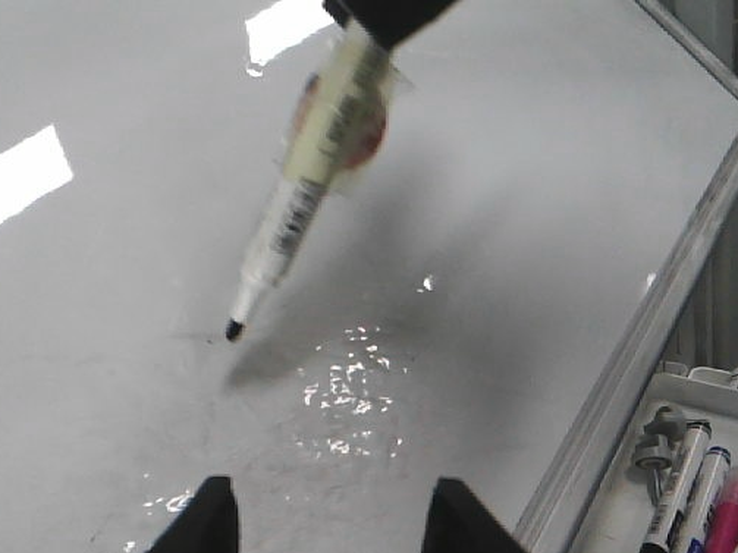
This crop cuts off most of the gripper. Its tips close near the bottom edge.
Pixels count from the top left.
Is 20 cm more than the distance from the fingertips to the pink pen? -> no
